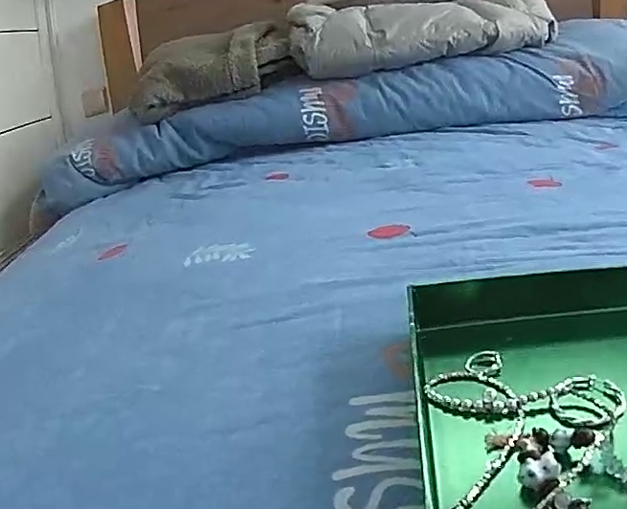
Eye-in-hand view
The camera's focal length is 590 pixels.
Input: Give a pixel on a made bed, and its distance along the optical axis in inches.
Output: column 240, row 350, 15.9 in
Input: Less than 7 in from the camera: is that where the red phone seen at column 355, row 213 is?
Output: not found
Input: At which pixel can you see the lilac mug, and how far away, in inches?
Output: not in view
